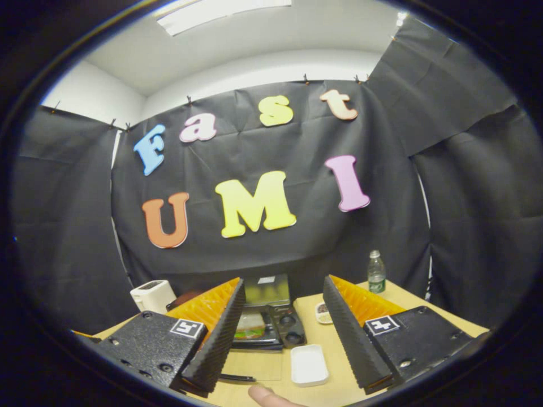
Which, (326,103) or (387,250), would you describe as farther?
(326,103)

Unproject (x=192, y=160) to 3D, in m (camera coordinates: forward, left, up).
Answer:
(0.894, 0.426, 0.264)

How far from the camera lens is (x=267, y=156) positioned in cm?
89.9

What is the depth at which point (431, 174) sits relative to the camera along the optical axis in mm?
658

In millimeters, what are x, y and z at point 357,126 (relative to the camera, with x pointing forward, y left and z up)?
(874, -486, 506)

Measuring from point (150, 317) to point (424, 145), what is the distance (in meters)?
1.11

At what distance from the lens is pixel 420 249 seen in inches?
28.55

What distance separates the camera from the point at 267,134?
0.91m

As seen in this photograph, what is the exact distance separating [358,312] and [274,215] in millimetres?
765

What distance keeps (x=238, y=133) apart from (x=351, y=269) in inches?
39.05

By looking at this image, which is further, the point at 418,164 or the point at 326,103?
the point at 326,103

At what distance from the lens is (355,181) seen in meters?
0.82

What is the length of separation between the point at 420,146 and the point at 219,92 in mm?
1350

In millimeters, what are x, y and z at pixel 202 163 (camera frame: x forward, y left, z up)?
(897, 364, 242)

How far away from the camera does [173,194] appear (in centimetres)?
84.7

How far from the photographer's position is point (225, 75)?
1115mm

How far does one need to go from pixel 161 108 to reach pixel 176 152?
63.6 cm

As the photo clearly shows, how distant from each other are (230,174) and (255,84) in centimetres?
84.1

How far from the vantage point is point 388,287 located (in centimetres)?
53.4

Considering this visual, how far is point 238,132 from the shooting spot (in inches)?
36.73
